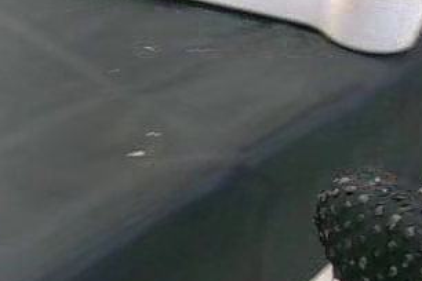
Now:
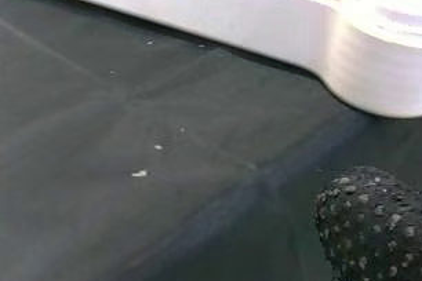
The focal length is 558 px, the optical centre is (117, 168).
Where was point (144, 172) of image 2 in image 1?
[139, 153]
